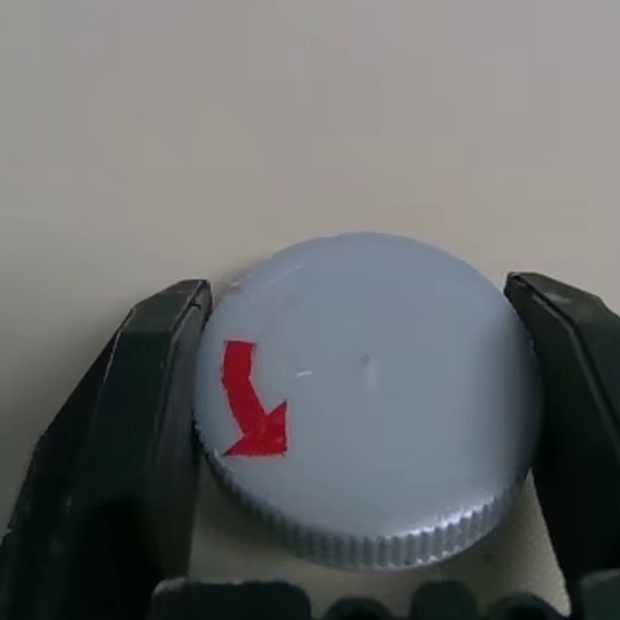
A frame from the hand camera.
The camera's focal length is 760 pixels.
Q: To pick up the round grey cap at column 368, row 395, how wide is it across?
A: 4.6 cm
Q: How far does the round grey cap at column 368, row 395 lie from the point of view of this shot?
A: 10.1 cm
